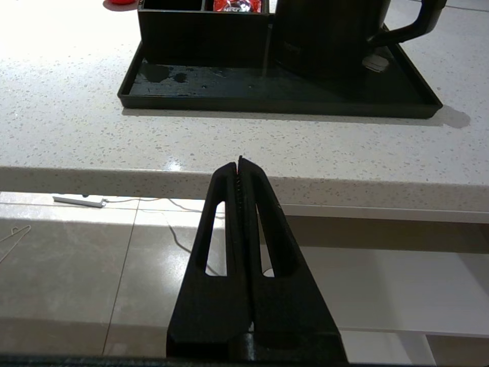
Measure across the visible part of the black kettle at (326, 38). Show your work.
Real span ≈ 15.3 cm
Edge pixels: (272, 38), (410, 38)
Span in the image = 410 − 272 = 138 px
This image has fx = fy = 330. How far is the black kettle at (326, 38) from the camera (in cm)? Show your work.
Distance = focal length × real span / span in the image = 330 × 15.3 / 138 = 36.6 cm
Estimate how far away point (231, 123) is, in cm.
34.3
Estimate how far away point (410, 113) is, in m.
0.337
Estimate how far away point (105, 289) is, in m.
1.174
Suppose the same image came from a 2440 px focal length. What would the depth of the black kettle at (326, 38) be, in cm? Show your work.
Distance = focal length × real span / span in the image = 2440 × 15.3 / 138 = 270.5 cm
